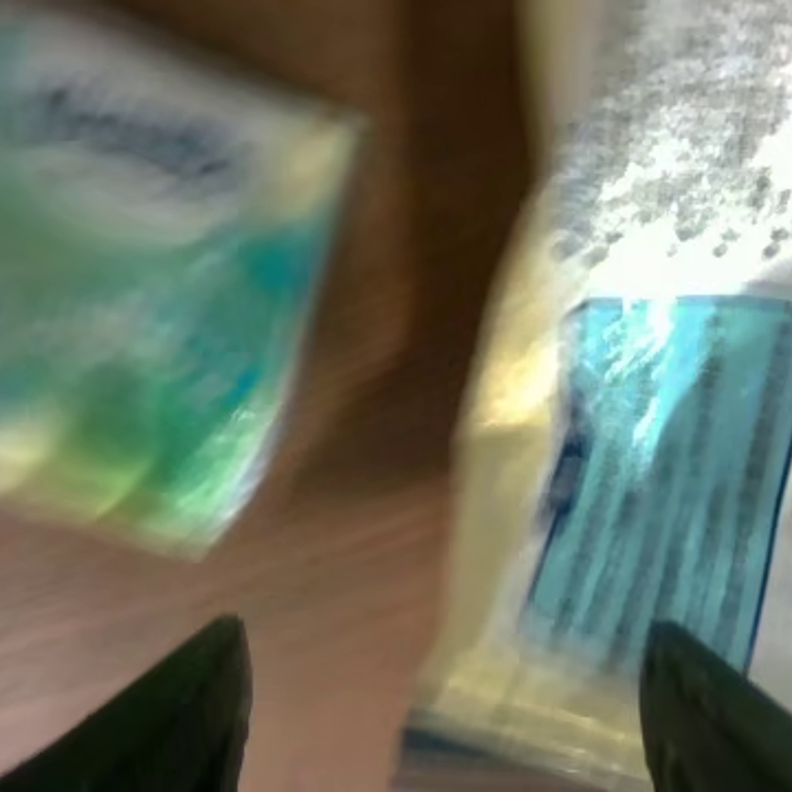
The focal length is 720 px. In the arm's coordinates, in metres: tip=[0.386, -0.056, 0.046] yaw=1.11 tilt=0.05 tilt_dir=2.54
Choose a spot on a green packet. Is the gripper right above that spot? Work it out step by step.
Green packet: pixel (137, 174)
Where the gripper would land: (441, 458)
Gap right in the image ≈ -0.044 m
Gap up in the image ≈ 0.059 m
Image right, in the arm's axes = (cos(yaw), sin(yaw)) = (cos(1.11), sin(1.11)) = (0.445, 0.896)
Image up, in the arm's axes = (-sin(yaw), cos(yaw)) = (-0.896, 0.445)
Move = gap right · image right + gap up · image up = -0.044 · (0.445, 0.896) + 0.059 · (-0.896, 0.445) = (-0.072, -0.013) m
Goal = tip + move = (0.386, -0.056) + (-0.072, -0.013) = (0.314, -0.069) m
Distance to move = √((-0.072)² + (-0.013)²) = 0.073 m
Lined up (within 0.02 m)? 0.073 ≥ 0.02, so no
